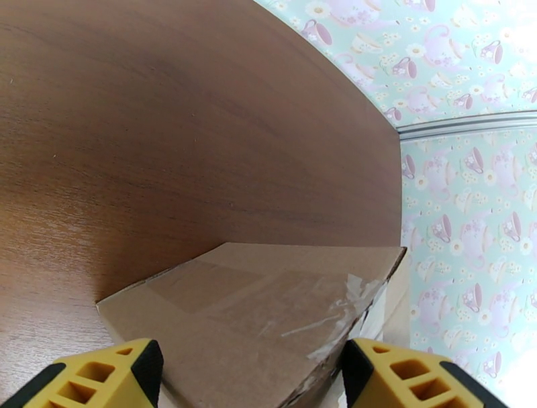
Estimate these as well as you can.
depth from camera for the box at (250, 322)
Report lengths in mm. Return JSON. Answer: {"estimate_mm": 114}
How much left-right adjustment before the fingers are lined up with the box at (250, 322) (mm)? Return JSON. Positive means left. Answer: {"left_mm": 4}
